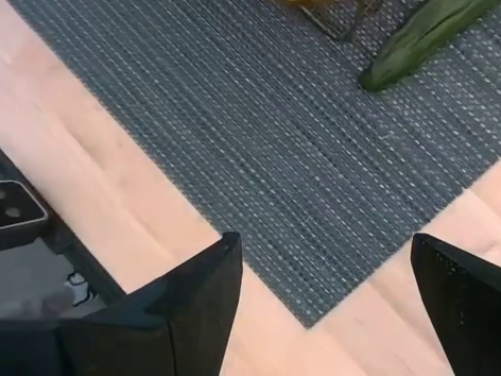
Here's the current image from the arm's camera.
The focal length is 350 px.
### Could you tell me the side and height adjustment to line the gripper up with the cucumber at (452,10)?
right: 3.0 inches and up: 3.2 inches

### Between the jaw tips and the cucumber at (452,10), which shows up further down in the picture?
the jaw tips

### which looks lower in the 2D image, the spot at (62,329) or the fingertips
the spot at (62,329)

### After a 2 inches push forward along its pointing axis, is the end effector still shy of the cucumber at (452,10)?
yep

